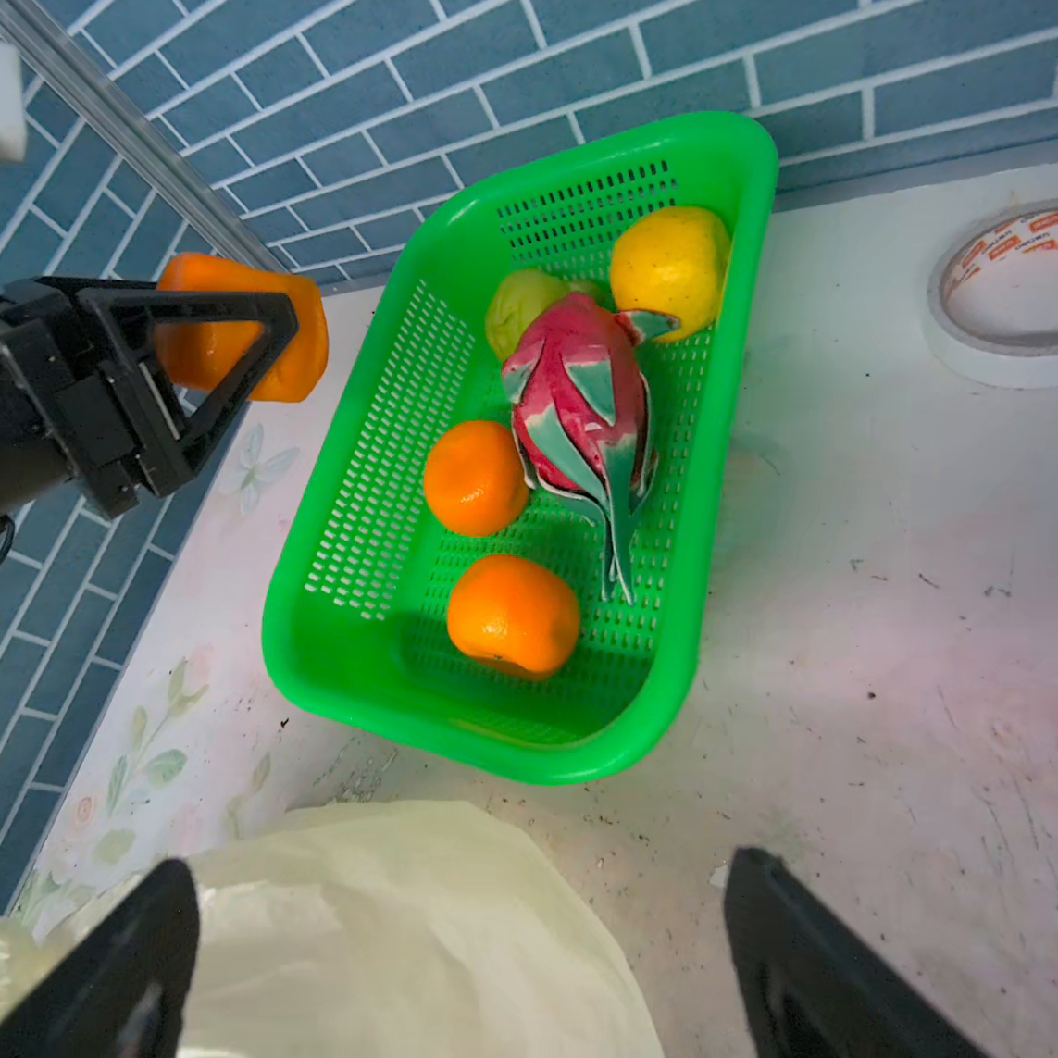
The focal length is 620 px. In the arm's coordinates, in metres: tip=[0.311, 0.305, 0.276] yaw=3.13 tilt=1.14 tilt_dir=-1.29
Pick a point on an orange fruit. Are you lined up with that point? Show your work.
Orange fruit: pixel (514, 604)
Spot straight below the gripper: (754, 942)
Gap right in the image ~ -0.074 m
Gap up in the image ~ 0.147 m
Image right, in the arm's axes = (cos(yaw), sin(yaw)) = (cos(3.13), sin(3.13)) = (-1.000, 0.012)
Image up, in the arm's axes = (-sin(yaw), cos(yaw)) = (-0.012, -1.000)
Move = gap right * image right + gap up * image up = -0.074 * (-1.000, 0.012) + 0.147 * (-0.012, -1.000) = (0.072, -0.148) m
Goal = tip + move = (0.311, 0.305) + (0.072, -0.148) = (0.383, 0.157) m
Distance to move = sqrt(0.072**2 + (-0.148)**2) = 0.165 m
Lined up (within 0.02 m)? 0.165 >= 0.02, so no
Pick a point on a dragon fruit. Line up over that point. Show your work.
Dragon fruit: pixel (576, 384)
Spot straight below the gripper: (754, 942)
Gap right in the image ~ -0.014 m
Gap up in the image ~ 0.252 m
Image right, in the arm's axes = (cos(yaw), sin(yaw)) = (cos(3.13), sin(3.13)) = (-1.000, 0.012)
Image up, in the arm's axes = (-sin(yaw), cos(yaw)) = (-0.012, -1.000)
Move = gap right * image right + gap up * image up = -0.014 * (-1.000, 0.012) + 0.252 * (-0.012, -1.000) = (0.011, -0.252) m
Goal = tip + move = (0.311, 0.305) + (0.011, -0.252) = (0.322, 0.053) m
Distance to move = sqrt(0.011**2 + (-0.252)**2) = 0.252 m
Lined up before moving (within 0.02 m)? 0.252 >= 0.02, so no
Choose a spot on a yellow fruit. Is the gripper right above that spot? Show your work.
Yellow fruit: pixel (668, 261)
Spot straight below the gripper: (754, 942)
Gap right in the image ~ 0.050 m (measured in the arm's xy plane; from this camera angle, the point appears left of the landing spot)
Gap up in the image ~ 0.323 m
Image right, in the arm's axes = (cos(yaw), sin(yaw)) = (cos(3.13), sin(3.13)) = (-1.000, 0.012)
Image up, in the arm's axes = (-sin(yaw), cos(yaw)) = (-0.012, -1.000)
Move = gap right * image right + gap up * image up = 0.050 * (-1.000, 0.012) + 0.323 * (-0.012, -1.000) = (-0.054, -0.322) m
Goal = tip + move = (0.311, 0.305) + (-0.054, -0.322) = (0.257, -0.017) m
Distance to move = sqrt((-0.054)**2 + (-0.322)**2) = 0.326 m
Lined up (within 0.02 m)? 0.326 >= 0.02, so no
